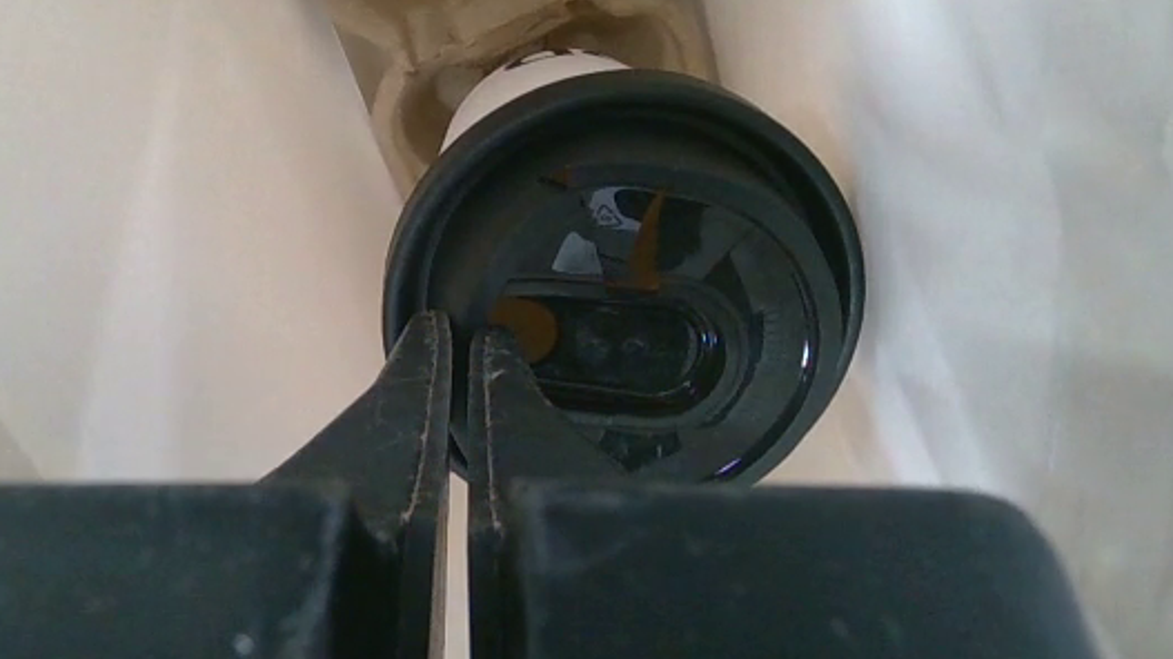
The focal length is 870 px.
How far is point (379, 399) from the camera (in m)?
0.102
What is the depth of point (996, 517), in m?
0.034
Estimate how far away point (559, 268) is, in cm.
14.5
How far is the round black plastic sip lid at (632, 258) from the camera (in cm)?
15.0
